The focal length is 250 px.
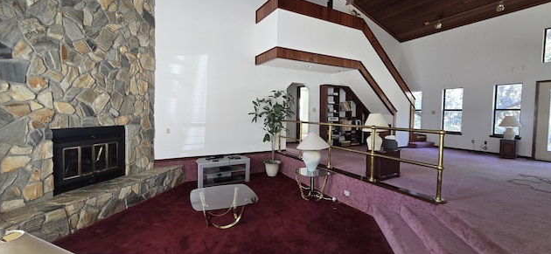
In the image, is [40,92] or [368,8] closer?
[40,92]

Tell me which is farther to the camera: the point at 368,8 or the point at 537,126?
the point at 368,8

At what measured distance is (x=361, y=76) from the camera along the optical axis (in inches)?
248

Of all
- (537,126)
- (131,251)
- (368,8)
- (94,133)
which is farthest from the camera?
(368,8)

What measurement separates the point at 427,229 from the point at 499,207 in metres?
1.00

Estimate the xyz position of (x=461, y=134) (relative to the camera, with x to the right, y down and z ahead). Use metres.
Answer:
(5.44, 0.23, 7.45)

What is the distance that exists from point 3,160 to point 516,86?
385 inches

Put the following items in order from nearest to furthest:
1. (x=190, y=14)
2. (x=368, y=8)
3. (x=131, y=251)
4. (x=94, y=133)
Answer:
(x=131, y=251)
(x=94, y=133)
(x=190, y=14)
(x=368, y=8)

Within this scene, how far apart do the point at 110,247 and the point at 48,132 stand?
1626mm

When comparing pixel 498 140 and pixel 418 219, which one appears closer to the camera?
pixel 418 219

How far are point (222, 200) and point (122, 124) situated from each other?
2239 millimetres

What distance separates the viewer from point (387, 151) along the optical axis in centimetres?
401

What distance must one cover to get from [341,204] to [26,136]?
13.6 ft

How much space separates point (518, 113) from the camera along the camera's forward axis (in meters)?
6.38

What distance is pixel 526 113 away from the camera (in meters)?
6.17

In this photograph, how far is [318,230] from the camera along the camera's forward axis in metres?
3.08

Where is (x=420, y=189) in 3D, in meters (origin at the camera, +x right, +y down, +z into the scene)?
(1.92, 0.83, 3.37)

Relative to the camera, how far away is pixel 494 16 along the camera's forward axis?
673 cm

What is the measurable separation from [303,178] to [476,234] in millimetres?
3076

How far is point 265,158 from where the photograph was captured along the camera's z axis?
5978 mm

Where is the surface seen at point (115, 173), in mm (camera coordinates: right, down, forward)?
(-2502, 727, 3993)

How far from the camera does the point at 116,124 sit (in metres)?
3.98

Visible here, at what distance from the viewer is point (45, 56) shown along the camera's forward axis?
3.04 m
